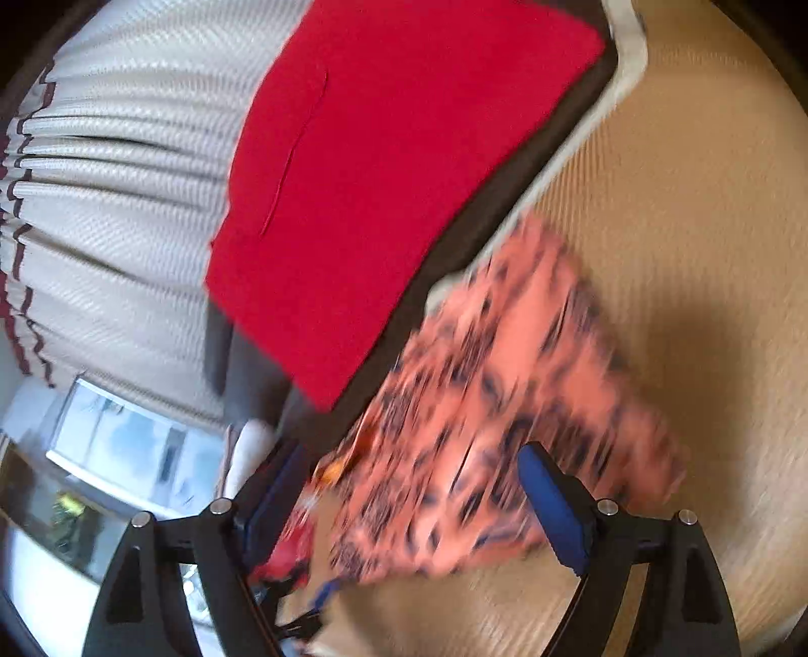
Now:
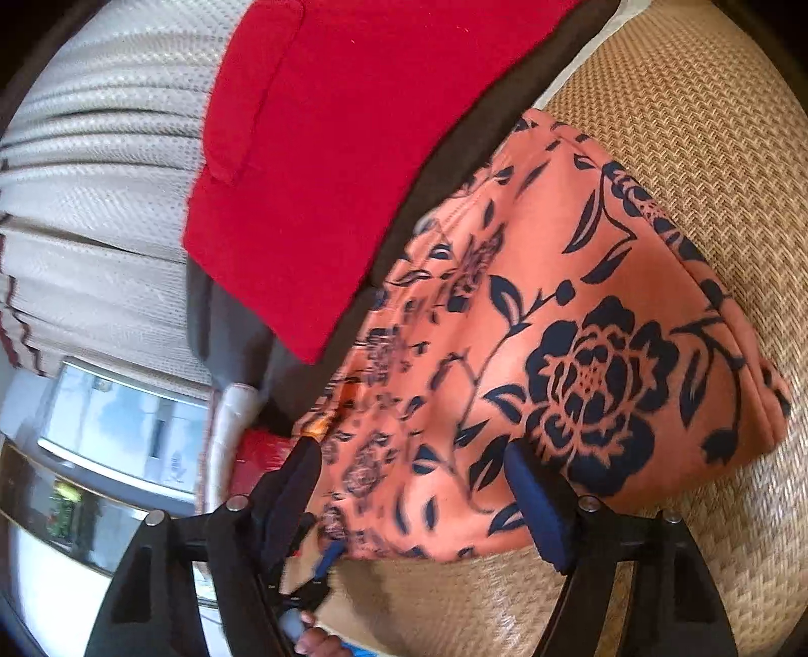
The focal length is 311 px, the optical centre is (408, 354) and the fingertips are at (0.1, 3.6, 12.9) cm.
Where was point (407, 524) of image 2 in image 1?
[415, 549]
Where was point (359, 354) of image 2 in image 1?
[374, 411]
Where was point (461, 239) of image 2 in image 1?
[463, 326]
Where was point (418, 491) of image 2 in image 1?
[425, 521]
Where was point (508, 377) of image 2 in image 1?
[492, 440]
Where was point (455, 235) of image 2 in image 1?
[459, 320]
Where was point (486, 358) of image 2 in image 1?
[478, 425]
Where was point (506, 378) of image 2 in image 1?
[491, 441]
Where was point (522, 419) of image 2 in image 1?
[497, 470]
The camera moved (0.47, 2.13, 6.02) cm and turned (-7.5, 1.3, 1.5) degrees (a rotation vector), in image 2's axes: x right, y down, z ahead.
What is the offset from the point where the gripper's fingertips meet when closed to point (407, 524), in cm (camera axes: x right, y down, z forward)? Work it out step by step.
Match in image 1: (415, 549)
Lens distortion: too large to triangulate
Estimated depth: about 19.0 cm
Right of the camera: about 0.0 cm
Down from the camera: about 11.6 cm
Offset = (right, down, depth) - fingertips = (0.0, 11.6, 19.0) - (0.1, 3.6, 12.9) = (-0.1, 8.0, 6.1) cm
Between the fingers? no
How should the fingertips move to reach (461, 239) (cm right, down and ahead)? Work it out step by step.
Match in image 1: (463, 326)
Lens distortion: too large to triangulate
Estimated depth: about 23.7 cm
Right of the camera: about 4.3 cm
Down from the camera: about -9.3 cm
Offset = (right, down, depth) - fingertips = (4.3, -9.3, 23.7) - (0.1, 3.6, 12.9) = (4.2, -12.9, 10.8) cm
Between the fingers? no
